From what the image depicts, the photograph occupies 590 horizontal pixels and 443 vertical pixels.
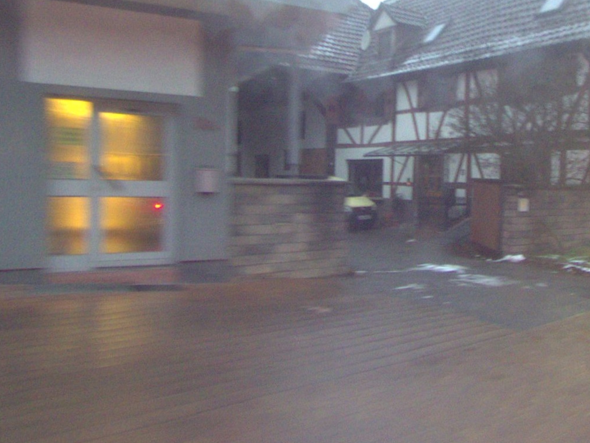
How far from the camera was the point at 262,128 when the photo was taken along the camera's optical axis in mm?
25717

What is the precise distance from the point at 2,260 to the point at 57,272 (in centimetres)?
57

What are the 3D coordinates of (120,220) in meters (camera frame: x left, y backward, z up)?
(2.11, -7.37, 0.03)

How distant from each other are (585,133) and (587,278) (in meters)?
5.19

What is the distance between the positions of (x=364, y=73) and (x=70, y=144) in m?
14.0

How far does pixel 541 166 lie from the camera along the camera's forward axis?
1208cm

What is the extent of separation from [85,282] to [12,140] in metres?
1.69

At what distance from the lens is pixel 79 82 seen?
269 inches

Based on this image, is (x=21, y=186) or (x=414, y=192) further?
(x=414, y=192)

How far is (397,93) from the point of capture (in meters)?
18.3

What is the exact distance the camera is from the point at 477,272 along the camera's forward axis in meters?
9.10

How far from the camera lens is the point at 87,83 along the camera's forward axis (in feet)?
22.5

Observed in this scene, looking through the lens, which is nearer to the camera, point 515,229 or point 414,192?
point 515,229

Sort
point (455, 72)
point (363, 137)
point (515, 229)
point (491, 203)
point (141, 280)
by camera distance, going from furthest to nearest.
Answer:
point (363, 137) → point (455, 72) → point (491, 203) → point (515, 229) → point (141, 280)

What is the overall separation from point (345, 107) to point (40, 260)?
50.1 feet

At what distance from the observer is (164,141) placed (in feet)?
24.7

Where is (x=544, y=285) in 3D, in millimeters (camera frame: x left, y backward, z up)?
(-3661, -8241, -900)

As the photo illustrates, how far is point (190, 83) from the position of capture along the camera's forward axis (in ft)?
24.0

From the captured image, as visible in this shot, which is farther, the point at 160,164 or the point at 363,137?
the point at 363,137

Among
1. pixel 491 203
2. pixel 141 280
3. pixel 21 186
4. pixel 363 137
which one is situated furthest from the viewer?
pixel 363 137

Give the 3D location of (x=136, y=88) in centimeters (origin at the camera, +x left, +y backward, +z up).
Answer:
(186, -710, 153)

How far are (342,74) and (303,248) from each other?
44.3 feet

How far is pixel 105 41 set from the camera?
691 centimetres
